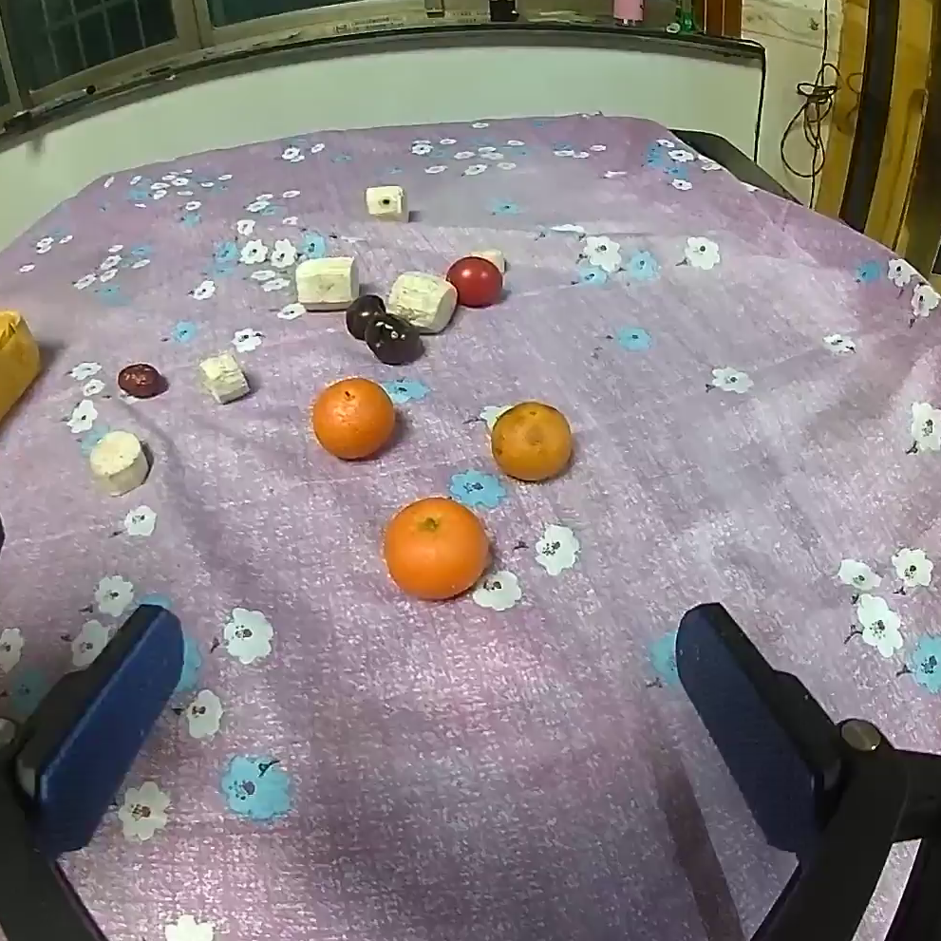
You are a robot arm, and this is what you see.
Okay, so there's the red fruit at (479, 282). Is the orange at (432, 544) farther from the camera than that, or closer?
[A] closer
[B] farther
A
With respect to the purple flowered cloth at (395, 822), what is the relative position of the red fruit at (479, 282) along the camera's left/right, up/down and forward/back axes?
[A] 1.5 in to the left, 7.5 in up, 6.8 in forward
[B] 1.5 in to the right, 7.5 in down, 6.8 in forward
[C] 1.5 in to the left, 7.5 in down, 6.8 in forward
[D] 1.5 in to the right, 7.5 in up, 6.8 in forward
D
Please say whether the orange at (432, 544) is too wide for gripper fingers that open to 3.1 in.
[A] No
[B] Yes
A
